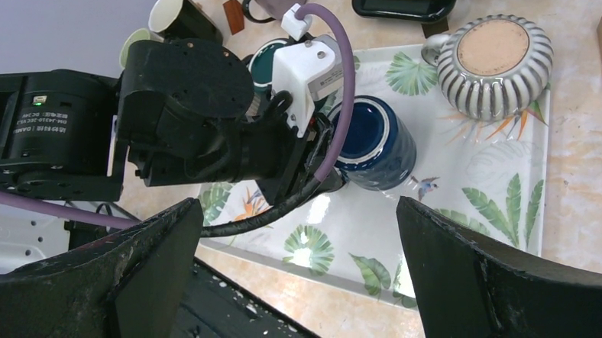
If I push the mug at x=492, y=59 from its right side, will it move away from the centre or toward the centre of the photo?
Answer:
toward the centre
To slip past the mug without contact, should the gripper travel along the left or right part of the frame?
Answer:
left
